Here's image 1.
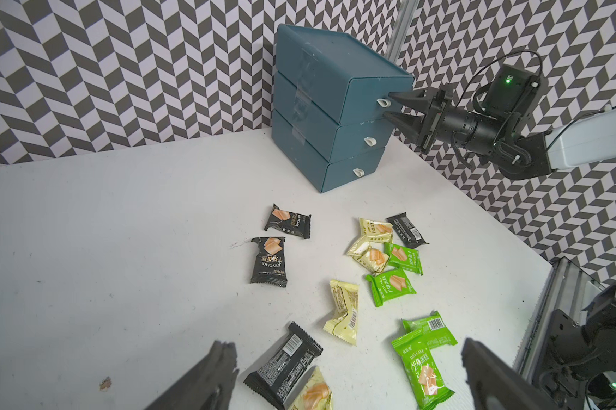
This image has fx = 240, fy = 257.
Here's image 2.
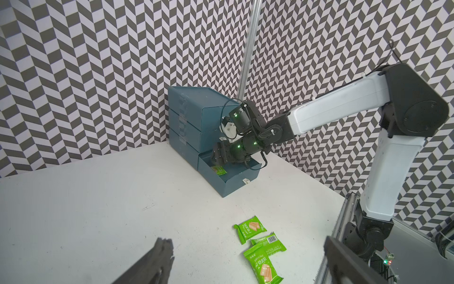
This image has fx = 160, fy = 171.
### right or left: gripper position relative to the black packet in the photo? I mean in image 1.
right

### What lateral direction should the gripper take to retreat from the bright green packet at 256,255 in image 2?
left

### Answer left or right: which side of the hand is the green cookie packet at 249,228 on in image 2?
right

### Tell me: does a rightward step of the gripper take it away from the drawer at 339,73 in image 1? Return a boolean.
false

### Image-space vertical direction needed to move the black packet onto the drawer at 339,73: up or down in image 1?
up

